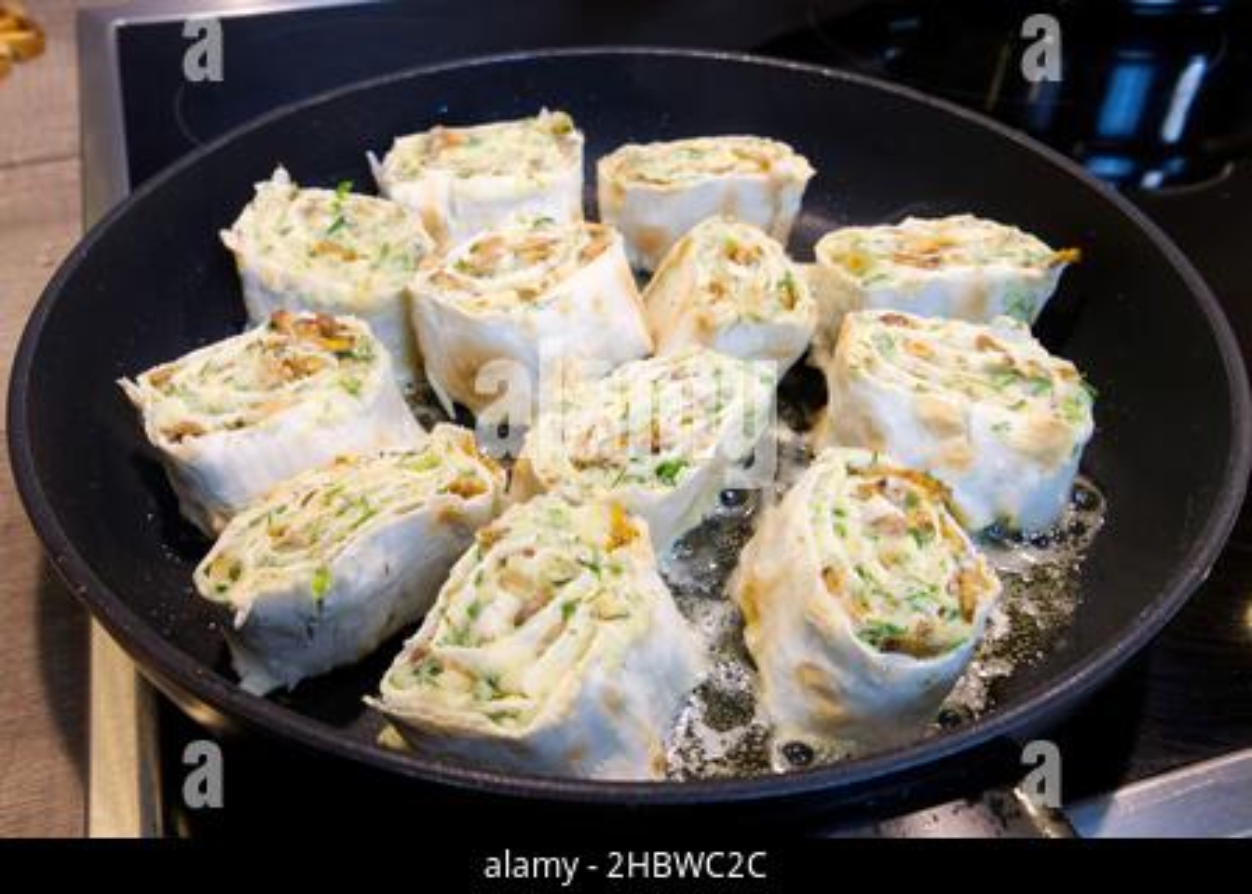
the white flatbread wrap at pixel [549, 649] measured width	5.5 cm.
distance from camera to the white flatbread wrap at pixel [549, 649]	36.3 cm.
